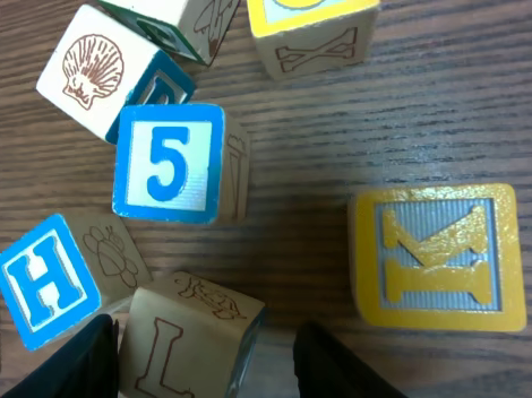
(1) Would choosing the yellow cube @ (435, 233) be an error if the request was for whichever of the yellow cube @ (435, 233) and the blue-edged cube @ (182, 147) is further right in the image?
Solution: no
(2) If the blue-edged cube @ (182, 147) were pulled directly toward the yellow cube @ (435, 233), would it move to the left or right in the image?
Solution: right
